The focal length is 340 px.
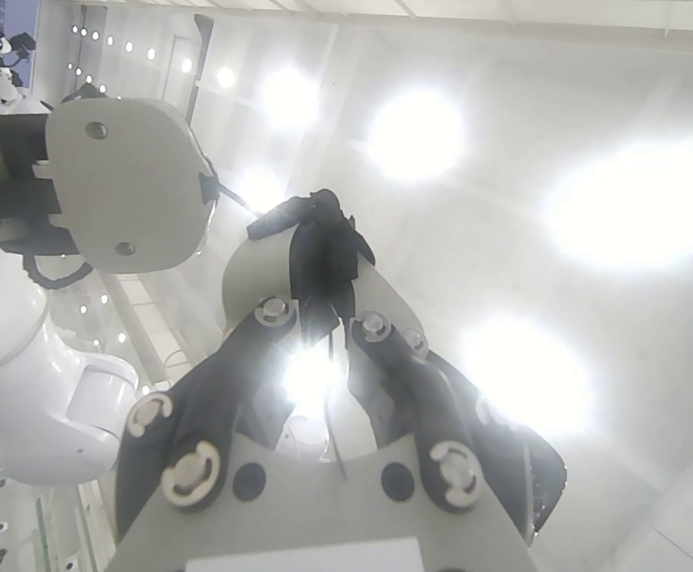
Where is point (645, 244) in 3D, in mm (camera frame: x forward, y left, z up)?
(3765, -3167, 495)

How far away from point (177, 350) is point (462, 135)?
5.558 metres

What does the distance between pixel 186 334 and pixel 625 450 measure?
249.63 inches

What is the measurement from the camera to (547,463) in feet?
1.964

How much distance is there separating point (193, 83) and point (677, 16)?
248.47 inches

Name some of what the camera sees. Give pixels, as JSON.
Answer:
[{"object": "short stub", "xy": [270, 224]}]

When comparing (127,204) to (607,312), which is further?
(607,312)

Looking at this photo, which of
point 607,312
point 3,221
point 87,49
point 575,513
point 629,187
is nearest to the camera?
point 3,221

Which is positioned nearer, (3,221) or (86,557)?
(3,221)

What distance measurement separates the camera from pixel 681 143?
3309 mm

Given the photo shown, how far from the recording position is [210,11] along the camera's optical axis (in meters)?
5.239

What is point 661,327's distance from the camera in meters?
4.012

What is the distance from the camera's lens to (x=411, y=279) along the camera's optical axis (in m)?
4.804

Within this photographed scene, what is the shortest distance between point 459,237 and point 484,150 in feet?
3.650

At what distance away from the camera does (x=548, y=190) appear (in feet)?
12.754

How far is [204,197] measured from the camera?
0.111 m

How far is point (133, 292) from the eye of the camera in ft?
19.416

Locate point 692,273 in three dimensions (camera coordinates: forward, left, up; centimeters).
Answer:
(372.6, -355.9, 18.5)
